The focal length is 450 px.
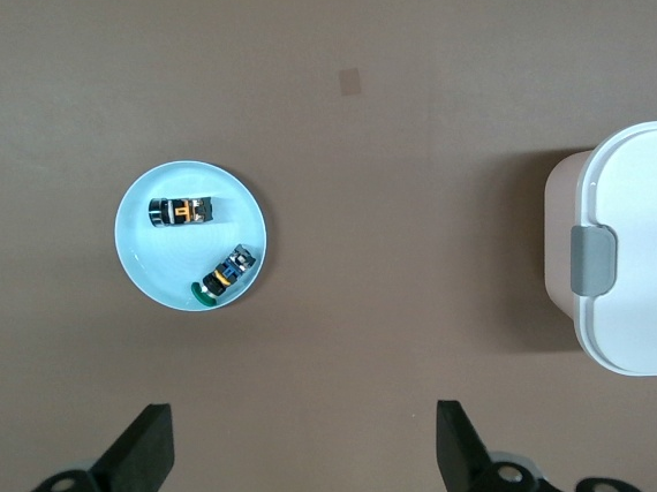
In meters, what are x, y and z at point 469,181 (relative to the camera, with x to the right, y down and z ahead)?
(0.172, -0.078, 0.539)

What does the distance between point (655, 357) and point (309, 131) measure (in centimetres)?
42.4

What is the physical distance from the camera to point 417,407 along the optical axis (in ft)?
1.94

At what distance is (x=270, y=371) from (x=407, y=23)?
461 millimetres

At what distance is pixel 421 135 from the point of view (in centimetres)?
53.1

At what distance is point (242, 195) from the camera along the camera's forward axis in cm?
54.5

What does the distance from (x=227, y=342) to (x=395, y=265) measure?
239 millimetres

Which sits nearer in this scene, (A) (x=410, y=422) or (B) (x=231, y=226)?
(B) (x=231, y=226)

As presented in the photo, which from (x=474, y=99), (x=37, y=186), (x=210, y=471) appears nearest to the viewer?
(x=474, y=99)

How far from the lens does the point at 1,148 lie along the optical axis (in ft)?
1.81

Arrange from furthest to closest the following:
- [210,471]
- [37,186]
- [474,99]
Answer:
[210,471]
[37,186]
[474,99]

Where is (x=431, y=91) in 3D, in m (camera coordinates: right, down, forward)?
(0.122, -0.182, 0.522)

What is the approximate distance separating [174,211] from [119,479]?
433 millimetres

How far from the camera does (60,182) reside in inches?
21.93

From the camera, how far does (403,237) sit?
0.55 m

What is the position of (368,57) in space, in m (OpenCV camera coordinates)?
(0.047, -0.221, 0.519)

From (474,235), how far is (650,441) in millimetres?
371

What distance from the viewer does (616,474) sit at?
594 mm

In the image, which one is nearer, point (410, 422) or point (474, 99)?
point (474, 99)

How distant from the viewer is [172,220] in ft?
1.71

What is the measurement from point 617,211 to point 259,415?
48.1 cm

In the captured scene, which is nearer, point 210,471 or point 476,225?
point 476,225

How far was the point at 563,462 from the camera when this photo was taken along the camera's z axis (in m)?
0.59
